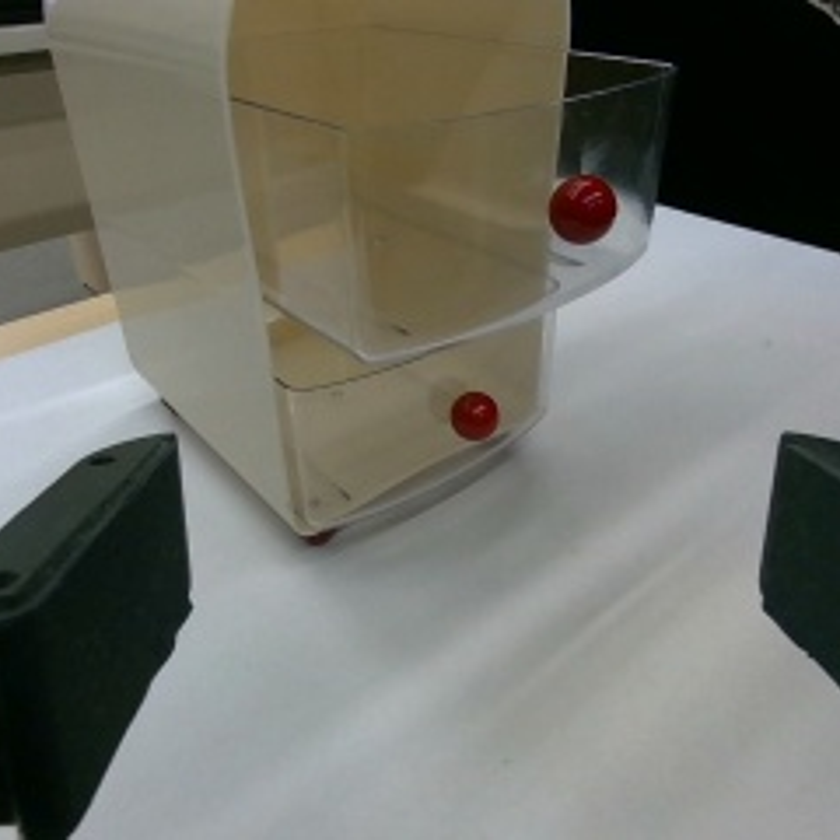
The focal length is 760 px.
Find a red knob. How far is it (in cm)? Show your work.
Location: (582, 208)
Edge pixels: (584, 176), (584, 243)
Size in the image = 243 - 176 = 67 px
Physical size ≈ 1.7 cm
Depth = focal length × physical size / size in the image = 760 × 1.7 / 67 = 19.3 cm
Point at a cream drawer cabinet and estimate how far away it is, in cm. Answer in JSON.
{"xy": [183, 225], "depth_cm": 24.5}
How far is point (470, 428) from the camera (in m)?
0.263
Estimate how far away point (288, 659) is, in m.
0.250
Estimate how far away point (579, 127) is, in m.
0.192
